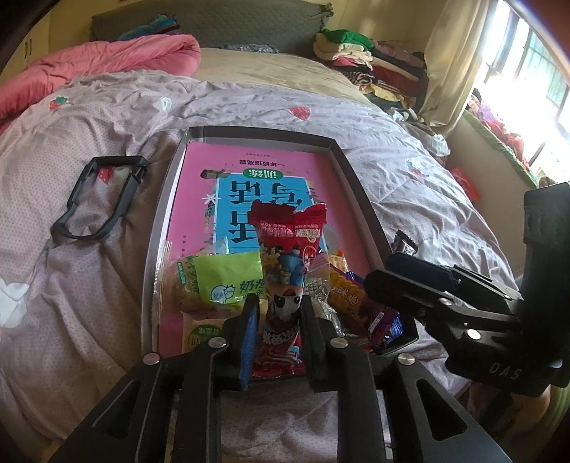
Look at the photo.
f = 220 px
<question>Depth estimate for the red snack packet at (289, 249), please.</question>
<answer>102 millimetres.</answer>
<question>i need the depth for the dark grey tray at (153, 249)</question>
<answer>163 millimetres.</answer>
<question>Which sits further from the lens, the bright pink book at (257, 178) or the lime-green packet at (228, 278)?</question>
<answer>The bright pink book.</answer>
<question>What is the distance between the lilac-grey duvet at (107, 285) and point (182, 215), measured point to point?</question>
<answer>107 millimetres.</answer>
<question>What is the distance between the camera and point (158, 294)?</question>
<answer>144 millimetres.</answer>
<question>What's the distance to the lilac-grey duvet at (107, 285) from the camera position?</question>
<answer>156 millimetres.</answer>
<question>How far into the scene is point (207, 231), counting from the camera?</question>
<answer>210 millimetres.</answer>
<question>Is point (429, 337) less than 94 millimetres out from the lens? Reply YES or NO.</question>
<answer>NO.</answer>
